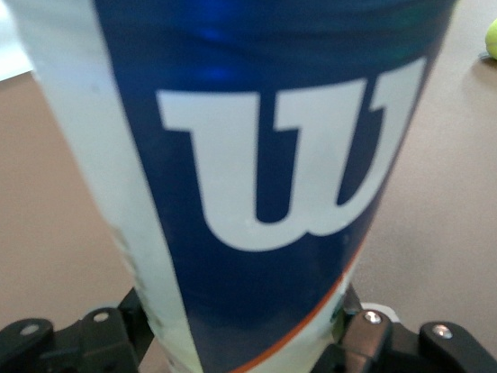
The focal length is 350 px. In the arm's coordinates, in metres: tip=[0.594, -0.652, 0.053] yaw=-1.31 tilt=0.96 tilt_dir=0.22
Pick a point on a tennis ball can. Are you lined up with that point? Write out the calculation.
Tennis ball can: pixel (230, 85)
Spot straight below the gripper: (246, 337)
Offset right in the image ≈ -0.002 m
Offset up in the image ≈ -0.031 m (measured in the arm's xy plane; from this camera angle, the point appears above the landing spot)
Image right, in the arm's axes = (cos(yaw), sin(yaw)) = (cos(-1.31), sin(-1.31)) = (0.258, -0.966)
Image up, in the arm's axes = (-sin(yaw), cos(yaw)) = (0.966, 0.258)
Move = offset right × image right + offset up × image up = -0.002 × (0.258, -0.966) + (-0.031) × (0.966, 0.258) = (-0.030, -0.006) m
New position = tip + move = (0.594, -0.652) + (-0.030, -0.006) = (0.564, -0.658) m
Distance to move = √((-0.030)² + (-0.006)²) = 0.031 m
Lined up (within 0.02 m)? 0.031 ≥ 0.02, so no
